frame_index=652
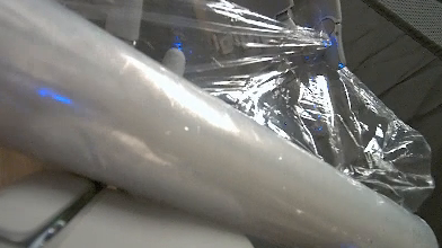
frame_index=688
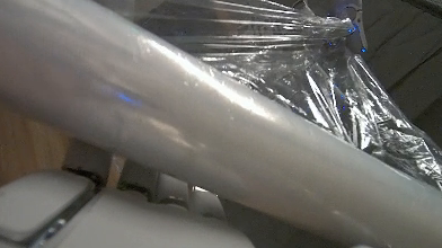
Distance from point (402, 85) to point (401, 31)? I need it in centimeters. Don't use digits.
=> fourteen centimetres
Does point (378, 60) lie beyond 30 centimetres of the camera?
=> yes
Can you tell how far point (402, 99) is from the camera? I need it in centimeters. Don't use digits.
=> fifty-seven centimetres
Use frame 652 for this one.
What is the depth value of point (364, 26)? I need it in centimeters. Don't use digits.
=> seventy centimetres
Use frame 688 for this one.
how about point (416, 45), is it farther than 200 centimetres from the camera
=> no
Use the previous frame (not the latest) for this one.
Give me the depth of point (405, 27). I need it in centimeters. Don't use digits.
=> sixty-eight centimetres
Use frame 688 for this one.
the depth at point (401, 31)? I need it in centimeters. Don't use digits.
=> sixty-five centimetres
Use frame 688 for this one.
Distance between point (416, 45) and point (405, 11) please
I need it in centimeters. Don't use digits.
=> ten centimetres
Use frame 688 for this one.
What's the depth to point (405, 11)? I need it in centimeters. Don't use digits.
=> sixty-seven centimetres
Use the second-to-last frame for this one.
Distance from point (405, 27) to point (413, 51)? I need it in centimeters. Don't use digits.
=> seven centimetres
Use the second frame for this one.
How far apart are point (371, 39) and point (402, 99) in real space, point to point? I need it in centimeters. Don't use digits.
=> sixteen centimetres
